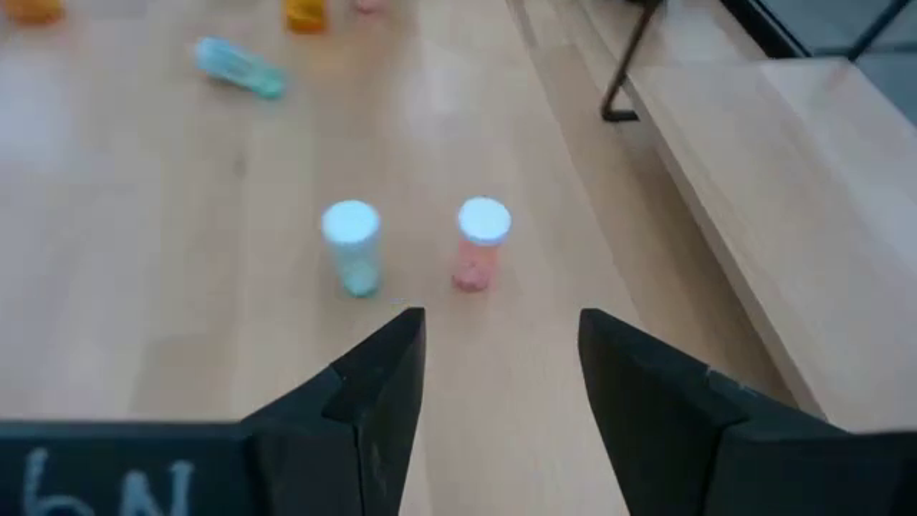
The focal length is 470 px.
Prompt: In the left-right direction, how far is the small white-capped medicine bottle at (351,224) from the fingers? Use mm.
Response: Left 63 mm

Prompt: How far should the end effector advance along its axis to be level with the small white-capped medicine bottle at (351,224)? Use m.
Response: 0.122 m

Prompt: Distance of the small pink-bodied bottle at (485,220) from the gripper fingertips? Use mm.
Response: 131 mm

